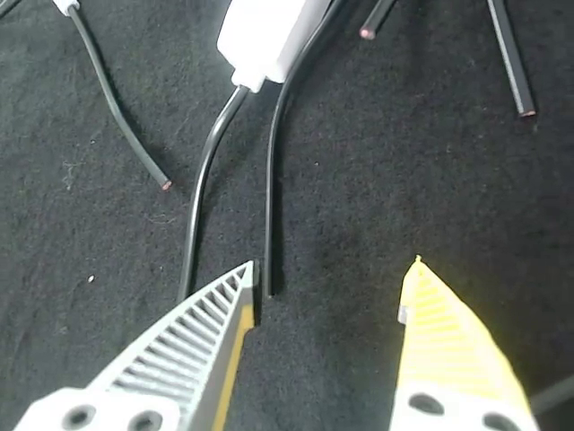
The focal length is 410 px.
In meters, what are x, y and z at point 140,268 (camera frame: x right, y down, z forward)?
(-0.057, 0.024, 0.172)

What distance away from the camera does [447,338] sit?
0.291 ft

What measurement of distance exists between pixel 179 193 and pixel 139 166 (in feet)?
0.08

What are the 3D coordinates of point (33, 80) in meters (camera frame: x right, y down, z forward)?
(-0.126, -0.067, 0.213)

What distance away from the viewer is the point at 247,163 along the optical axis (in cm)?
16.0

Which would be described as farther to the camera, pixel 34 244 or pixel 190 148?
pixel 34 244

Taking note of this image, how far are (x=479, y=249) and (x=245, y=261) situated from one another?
0.08 meters

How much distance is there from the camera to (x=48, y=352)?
18.2 centimetres

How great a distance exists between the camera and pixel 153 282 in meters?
0.17

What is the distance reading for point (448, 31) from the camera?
0.461 ft

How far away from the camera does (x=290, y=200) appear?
152 millimetres

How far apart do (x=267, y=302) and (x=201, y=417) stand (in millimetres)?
71

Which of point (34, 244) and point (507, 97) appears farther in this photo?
point (34, 244)

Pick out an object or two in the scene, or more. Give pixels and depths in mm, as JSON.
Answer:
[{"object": "socket", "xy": [265, 37], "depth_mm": 144}]

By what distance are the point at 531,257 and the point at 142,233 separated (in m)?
0.14

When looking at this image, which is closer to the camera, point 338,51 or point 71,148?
point 338,51

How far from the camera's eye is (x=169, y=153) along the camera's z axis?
175mm

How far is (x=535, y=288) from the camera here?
0.12 metres
